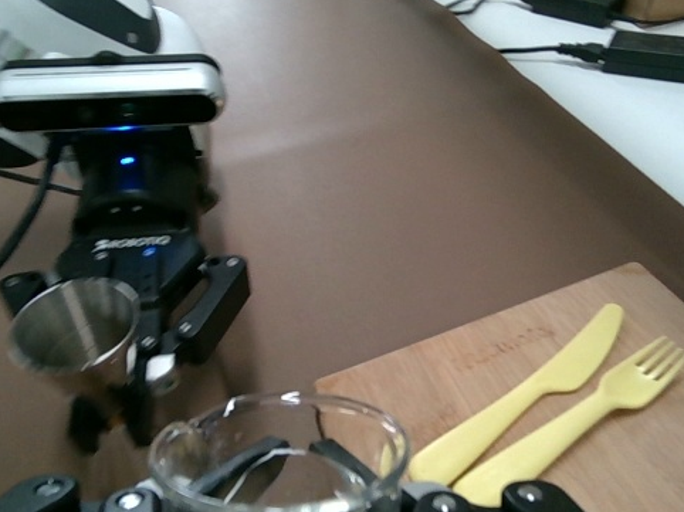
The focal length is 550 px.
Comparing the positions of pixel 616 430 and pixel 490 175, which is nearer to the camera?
pixel 616 430

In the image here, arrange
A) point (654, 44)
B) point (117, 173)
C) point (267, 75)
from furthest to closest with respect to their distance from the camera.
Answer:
1. point (267, 75)
2. point (654, 44)
3. point (117, 173)

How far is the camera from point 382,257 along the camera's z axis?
1.420ft

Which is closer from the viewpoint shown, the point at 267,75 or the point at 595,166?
the point at 595,166

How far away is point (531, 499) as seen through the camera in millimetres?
107

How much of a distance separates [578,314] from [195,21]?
73.3 cm

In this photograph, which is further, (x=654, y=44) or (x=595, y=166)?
(x=654, y=44)

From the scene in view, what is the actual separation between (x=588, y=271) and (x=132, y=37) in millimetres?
336

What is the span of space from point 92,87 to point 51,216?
0.313m

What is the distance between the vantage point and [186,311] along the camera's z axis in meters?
0.264

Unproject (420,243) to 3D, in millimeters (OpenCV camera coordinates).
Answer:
(63, -10, 439)

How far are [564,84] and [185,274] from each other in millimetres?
500

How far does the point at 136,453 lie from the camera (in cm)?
33.7

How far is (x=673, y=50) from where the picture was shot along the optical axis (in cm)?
56.8

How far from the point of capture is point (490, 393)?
0.319 m

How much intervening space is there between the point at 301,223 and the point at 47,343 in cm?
27.3

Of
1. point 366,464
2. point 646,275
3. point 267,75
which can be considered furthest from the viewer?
point 267,75

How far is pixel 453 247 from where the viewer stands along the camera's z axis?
431 mm

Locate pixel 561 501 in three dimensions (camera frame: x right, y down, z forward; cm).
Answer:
(4.3, 4.9, 10.8)

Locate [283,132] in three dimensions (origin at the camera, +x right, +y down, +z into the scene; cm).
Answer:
(-6.2, -13.1, 58.2)

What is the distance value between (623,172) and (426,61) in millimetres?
284

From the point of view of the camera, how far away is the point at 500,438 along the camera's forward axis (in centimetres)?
29.7

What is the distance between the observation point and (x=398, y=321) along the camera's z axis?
386mm
